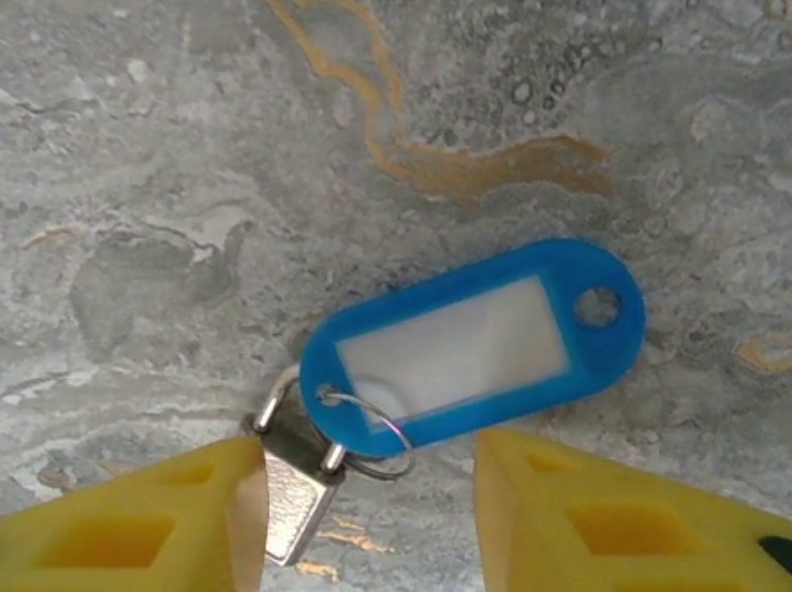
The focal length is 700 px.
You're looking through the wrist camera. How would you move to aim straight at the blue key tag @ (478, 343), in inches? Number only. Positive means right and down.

(0.6, -0.5)

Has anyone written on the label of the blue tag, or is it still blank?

It looks blank

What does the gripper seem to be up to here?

Getting ready to pick up the tag

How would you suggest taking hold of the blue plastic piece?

Grip it gently across its long edges

